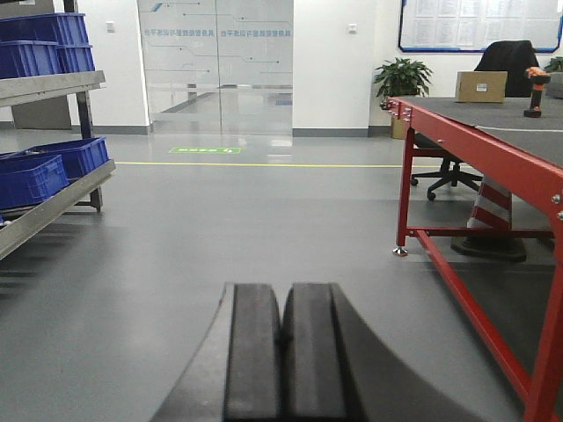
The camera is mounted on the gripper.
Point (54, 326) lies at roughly 166.8 cm from the camera.
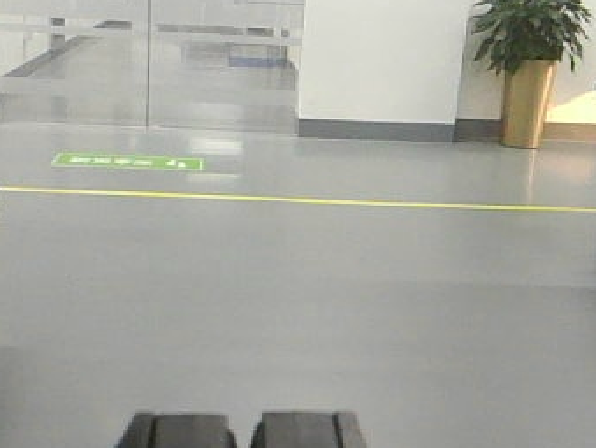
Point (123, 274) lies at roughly 278.0 cm from the camera.
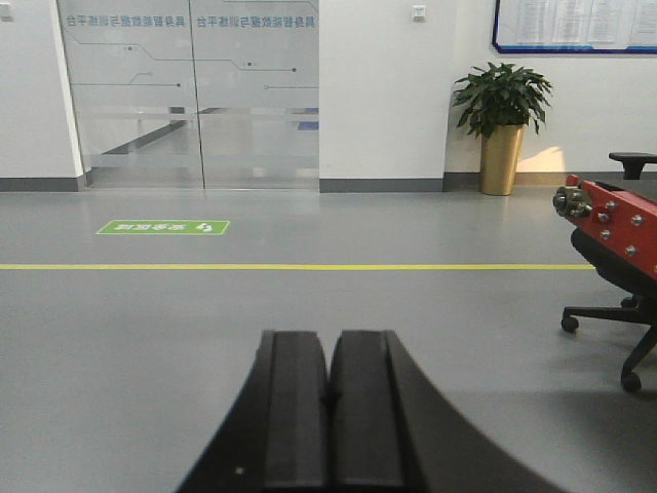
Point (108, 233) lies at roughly 298.2 cm from the camera.
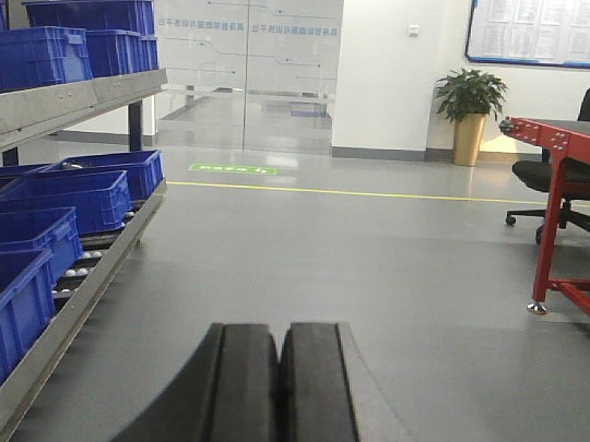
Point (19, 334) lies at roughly 111.4 cm from the camera.
